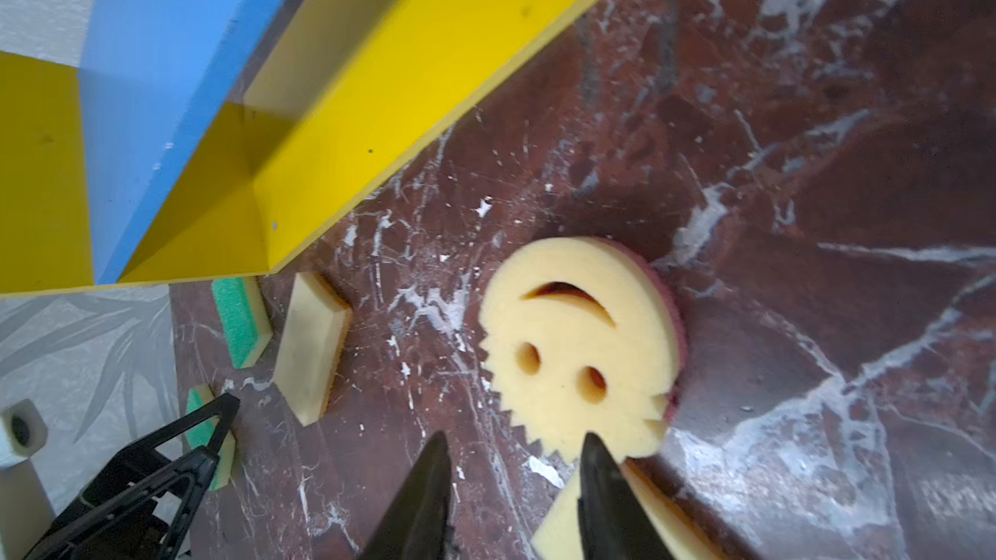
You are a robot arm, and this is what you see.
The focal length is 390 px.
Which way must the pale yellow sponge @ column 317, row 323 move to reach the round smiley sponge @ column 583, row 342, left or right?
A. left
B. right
B. right

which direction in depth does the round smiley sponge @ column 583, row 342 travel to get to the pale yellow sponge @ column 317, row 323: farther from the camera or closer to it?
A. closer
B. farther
B. farther

